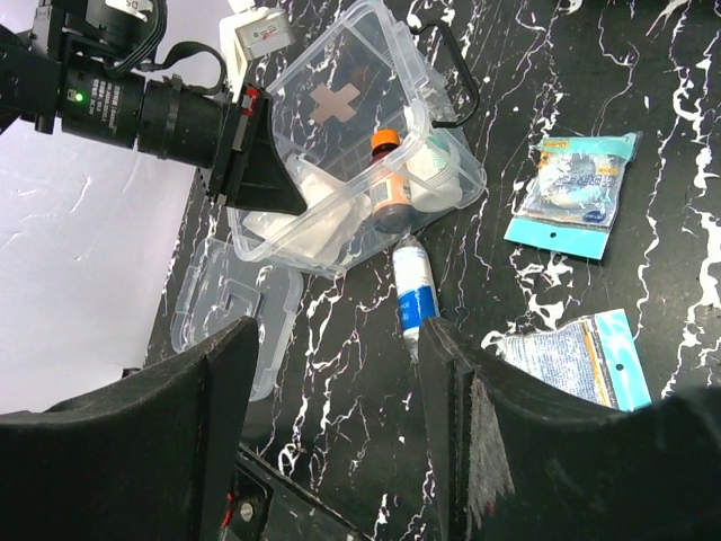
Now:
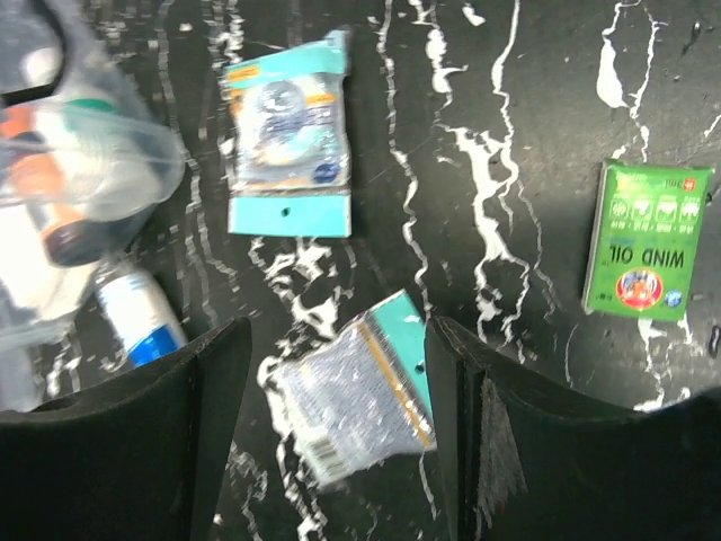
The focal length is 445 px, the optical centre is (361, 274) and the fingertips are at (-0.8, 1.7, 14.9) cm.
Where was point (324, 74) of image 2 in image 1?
[616, 157]
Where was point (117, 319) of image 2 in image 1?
[400, 272]
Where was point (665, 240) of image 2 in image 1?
out of view
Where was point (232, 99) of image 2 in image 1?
[539, 157]
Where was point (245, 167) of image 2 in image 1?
[530, 201]
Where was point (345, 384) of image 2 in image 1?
[558, 359]
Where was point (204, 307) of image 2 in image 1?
[458, 284]
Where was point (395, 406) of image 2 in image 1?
[593, 386]
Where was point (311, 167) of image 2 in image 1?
[584, 211]
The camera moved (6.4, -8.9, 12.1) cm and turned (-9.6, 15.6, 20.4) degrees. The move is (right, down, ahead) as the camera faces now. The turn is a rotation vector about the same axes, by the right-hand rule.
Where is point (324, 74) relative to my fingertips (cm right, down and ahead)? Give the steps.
Same point in image 1: (616, 157)
Lens distortion: small
Corrected for the turn = (616, 157) rotated by (9.6, -15.6, -20.4) degrees = (422, 29)
Shift in x = 422 - 324 = 98 px
Pixels from centre = 422 - 361 = 61 px
Depth = (focal length * move right - pixels from centre * move ahead) / shift = (445 * 6.4 - 61 * 12.1) / 98 = (2848 - 738.1) / 98 = 2109.9 / 98 = 21.5 cm
Right of the camera = (x - centre x) * depth / focal length = (324 - 361) * 21.5 / 445 = -1.8 cm
Down from the camera = (y - centre y) * depth / focal length = (74 - 274) * 21.5 / 445 = -9.7 cm
Offset = (right, down, depth) - fingertips = (-1.8, -9.7, 21.5) - (-0.8, 1.7, 14.9) = (-1.0, -11.4, 6.6) cm
Between the fingers? no
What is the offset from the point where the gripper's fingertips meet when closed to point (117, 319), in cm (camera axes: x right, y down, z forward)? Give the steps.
Same point in image 1: (400, 272)
Lens distortion: small
Corrected for the turn = (400, 272) rotated by (9.6, -15.6, -20.4) degrees = (263, 205)
Shift in x = 263 - 117 = 146 px
Pixels from centre = 263 - 361 = -98 px
Depth = (focal length * move right - pixels from centre * move ahead) / shift = (445 * 6.4 - (-98) * 12.1) / 146 = (2848 - (-1185.8)) / 146 = 4033.8 / 146 = 27.6 cm
Right of the camera = (x - centre x) * depth / focal length = (117 - 361) * 27.6 / 445 = -15.1 cm
Down from the camera = (y - centre y) * depth / focal length = (319 - 274) * 27.6 / 445 = 2.8 cm
Offset = (right, down, depth) - fingertips = (-15.1, 2.8, 27.6) - (-0.8, 1.7, 14.9) = (-14.3, 1.1, 12.7) cm
Between the fingers? no
